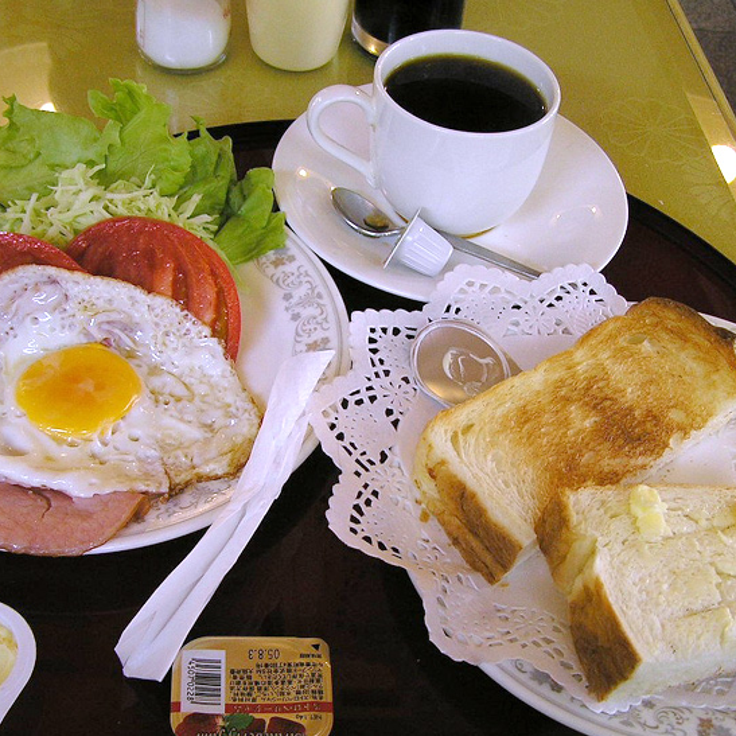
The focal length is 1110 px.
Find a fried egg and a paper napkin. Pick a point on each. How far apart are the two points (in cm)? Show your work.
Fried egg: pixel (67, 389), depth ≈ 39.5 cm
Paper napkin: pixel (226, 529), depth ≈ 36.6 cm
Gap in the image plane ≈ 7.6 cm
Depth gap = 39.5 − 36.6 = 2.9 cm
Distance = √(gap in the image plane² + depth gap²) = √(7.6² + 2.9²) = 8.1 cm
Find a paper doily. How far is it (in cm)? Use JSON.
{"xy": [529, 594], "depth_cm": 37.5}
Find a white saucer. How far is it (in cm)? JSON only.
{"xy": [528, 236], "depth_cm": 47.8}
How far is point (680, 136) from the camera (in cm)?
57.4
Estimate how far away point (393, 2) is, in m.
0.548
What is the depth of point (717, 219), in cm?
53.1
